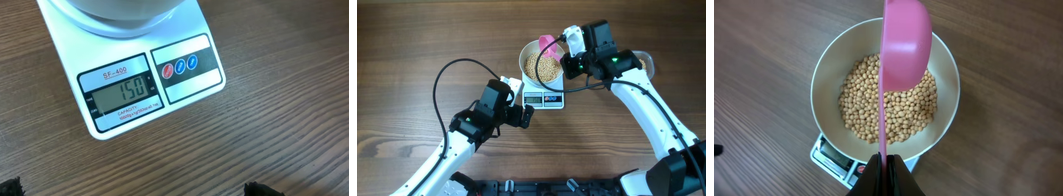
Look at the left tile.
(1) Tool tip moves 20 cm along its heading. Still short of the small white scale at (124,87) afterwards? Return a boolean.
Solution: False
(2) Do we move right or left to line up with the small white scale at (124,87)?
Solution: Left.
